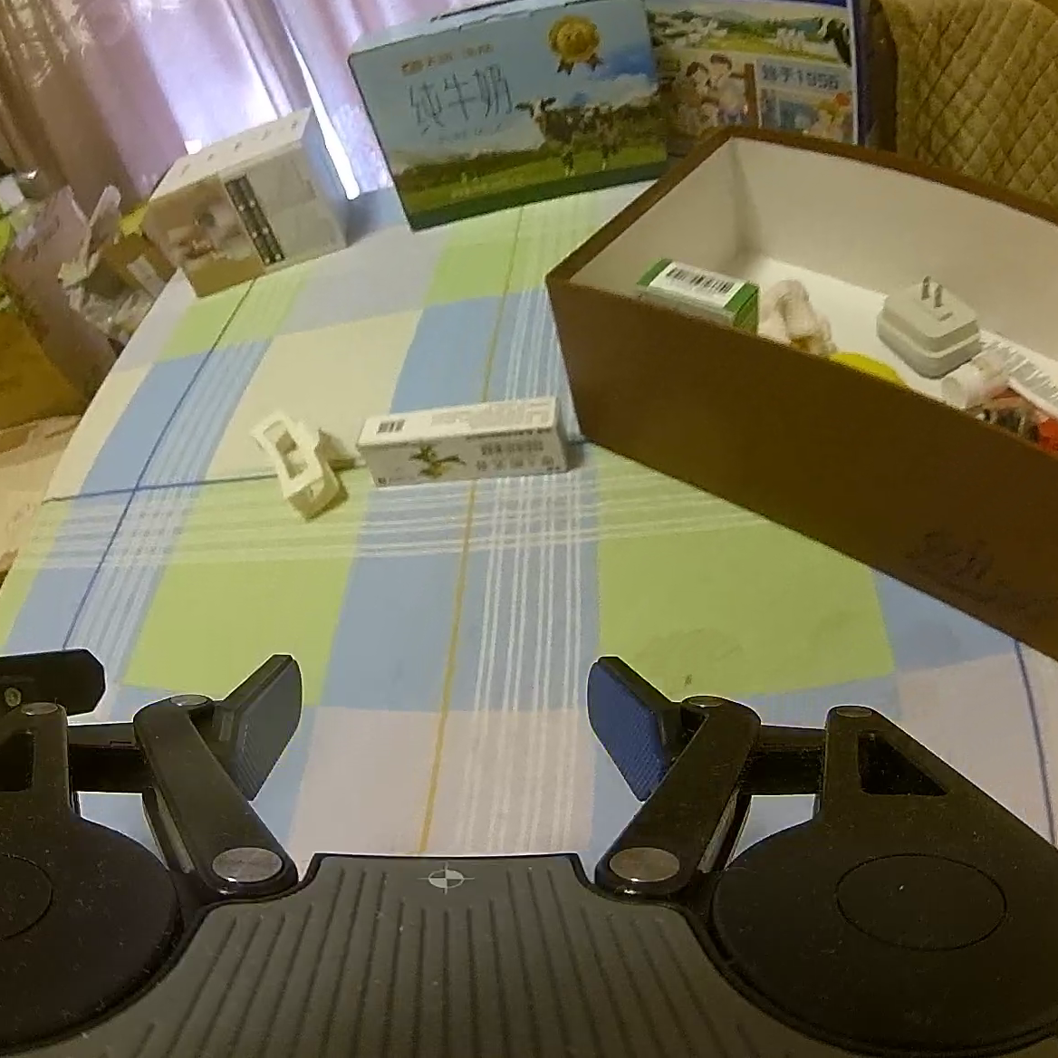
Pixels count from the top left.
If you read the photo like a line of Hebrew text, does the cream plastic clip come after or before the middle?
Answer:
After.
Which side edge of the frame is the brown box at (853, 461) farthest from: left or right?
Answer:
Left.
